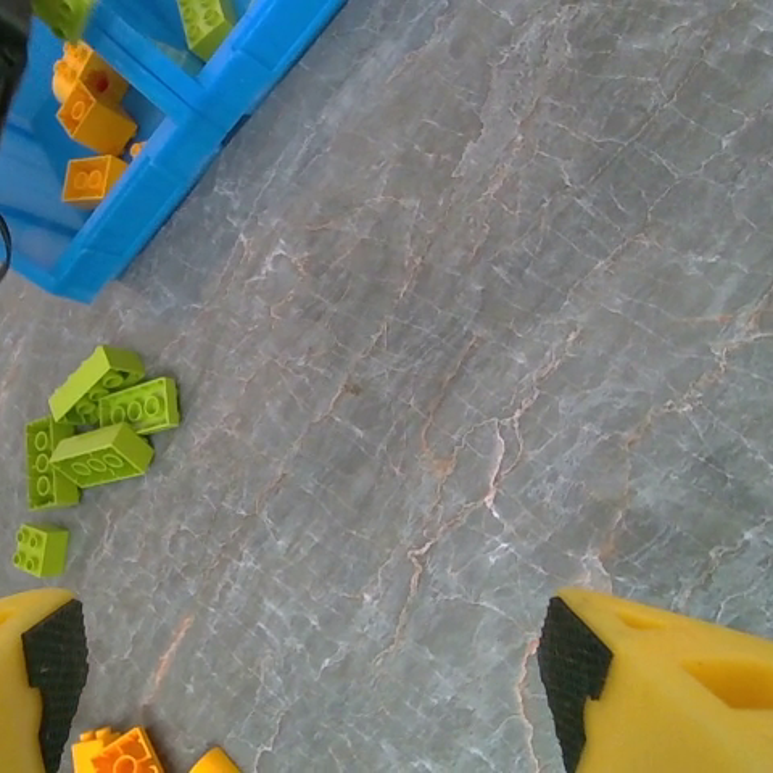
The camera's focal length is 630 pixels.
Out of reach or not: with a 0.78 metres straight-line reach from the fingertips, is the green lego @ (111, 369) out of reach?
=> No.
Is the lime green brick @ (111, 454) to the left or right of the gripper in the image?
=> Left.
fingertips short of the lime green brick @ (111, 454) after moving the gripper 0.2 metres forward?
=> Yes.
